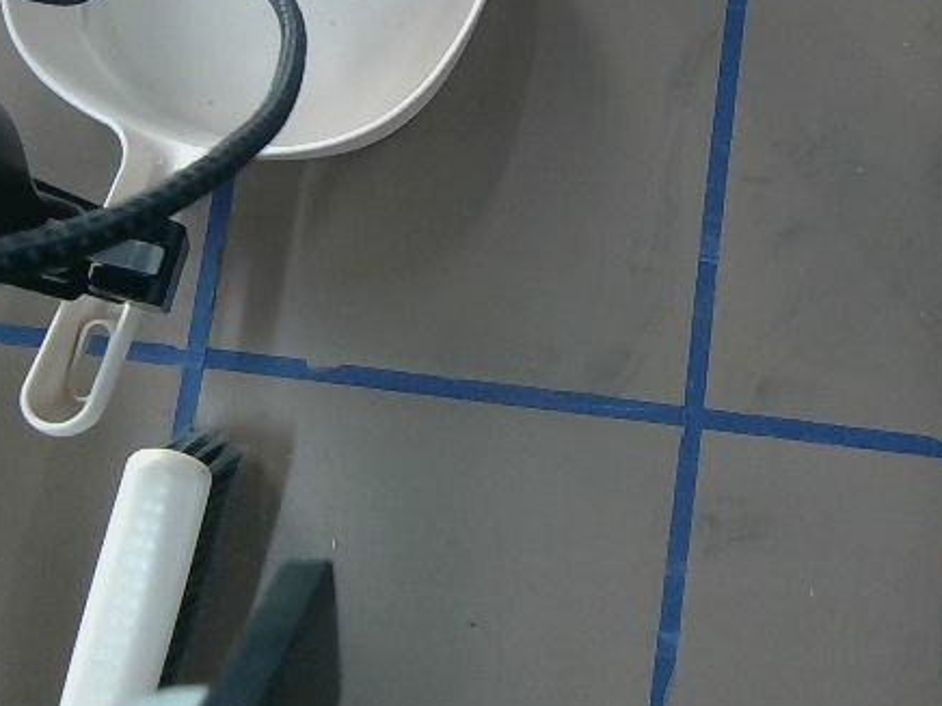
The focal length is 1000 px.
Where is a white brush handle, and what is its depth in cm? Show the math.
Position in the image: (160, 501)
Opposite edges: (91, 585), (178, 609)
Apparent size = √((178 − 91)² + (609 − 585)²) = 90 px
Real size ≈ 3.8 cm
Depth = focal length × real size ÷ apparent size = 1000 × 3.8 ÷ 90 = 42.2 cm
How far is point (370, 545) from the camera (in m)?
0.479
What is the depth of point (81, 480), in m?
0.482
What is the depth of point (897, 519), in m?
0.479
